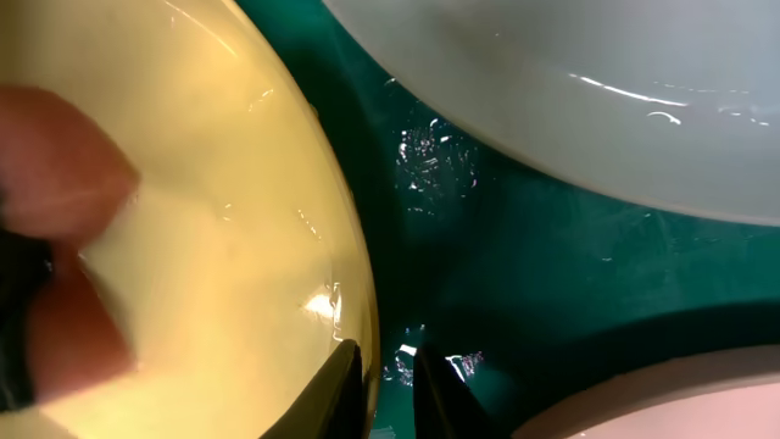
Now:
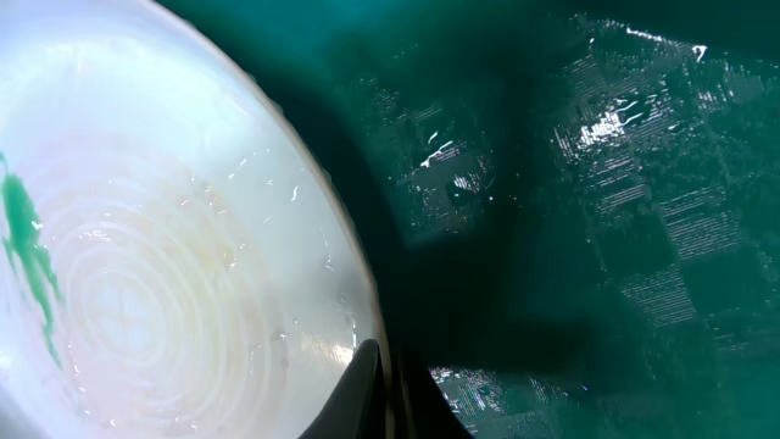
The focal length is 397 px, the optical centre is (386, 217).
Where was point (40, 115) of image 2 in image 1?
out of view
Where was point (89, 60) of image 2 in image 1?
out of view
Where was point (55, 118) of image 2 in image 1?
out of view
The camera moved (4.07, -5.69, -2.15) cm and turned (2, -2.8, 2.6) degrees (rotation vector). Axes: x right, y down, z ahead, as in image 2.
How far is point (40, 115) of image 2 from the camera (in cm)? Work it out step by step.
Same point in image 1: out of view, so can't triangulate
Depth by eye ≈ 11.8 cm
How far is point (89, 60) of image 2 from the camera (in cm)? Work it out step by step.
Same point in image 1: out of view, so can't triangulate
Depth by eye ≈ 10.6 cm
